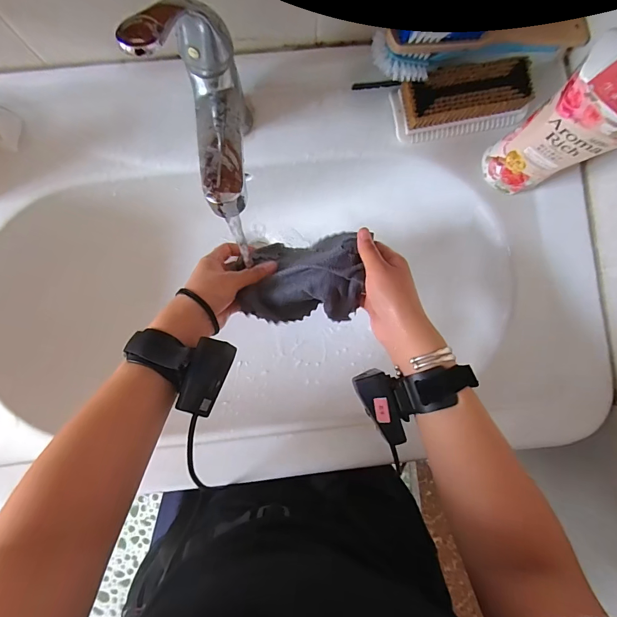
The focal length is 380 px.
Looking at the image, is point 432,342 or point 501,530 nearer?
point 501,530

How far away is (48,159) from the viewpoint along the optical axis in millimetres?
435

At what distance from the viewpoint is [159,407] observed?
1.104ft

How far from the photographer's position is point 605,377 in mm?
426

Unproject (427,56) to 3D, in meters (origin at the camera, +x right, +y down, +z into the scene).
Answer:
(0.128, -0.271, 0.405)

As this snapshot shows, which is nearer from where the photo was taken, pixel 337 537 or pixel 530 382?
pixel 337 537

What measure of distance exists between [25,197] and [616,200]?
66.0cm

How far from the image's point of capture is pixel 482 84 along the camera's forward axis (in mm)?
415

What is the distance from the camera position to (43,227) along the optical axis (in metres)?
0.446

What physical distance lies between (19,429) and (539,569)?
0.513 m

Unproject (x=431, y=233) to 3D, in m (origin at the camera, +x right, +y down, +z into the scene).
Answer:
(0.166, -0.101, 0.508)

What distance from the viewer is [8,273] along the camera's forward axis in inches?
17.31

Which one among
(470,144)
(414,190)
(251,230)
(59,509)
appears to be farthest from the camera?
(251,230)

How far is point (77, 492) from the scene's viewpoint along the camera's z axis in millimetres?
269

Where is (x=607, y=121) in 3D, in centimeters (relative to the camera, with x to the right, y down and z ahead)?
(23.0, -14.4, 29.0)

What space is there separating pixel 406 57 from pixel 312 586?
0.512m

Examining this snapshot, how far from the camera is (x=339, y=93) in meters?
0.448

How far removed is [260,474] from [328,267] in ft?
0.773

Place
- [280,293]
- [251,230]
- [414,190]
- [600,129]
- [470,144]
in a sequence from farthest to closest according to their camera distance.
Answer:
1. [251,230]
2. [414,190]
3. [470,144]
4. [280,293]
5. [600,129]

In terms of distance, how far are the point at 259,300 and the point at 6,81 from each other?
37.0 centimetres

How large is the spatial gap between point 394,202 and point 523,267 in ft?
0.598

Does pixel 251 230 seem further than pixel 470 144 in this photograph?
Yes

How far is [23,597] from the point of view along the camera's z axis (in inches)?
8.42
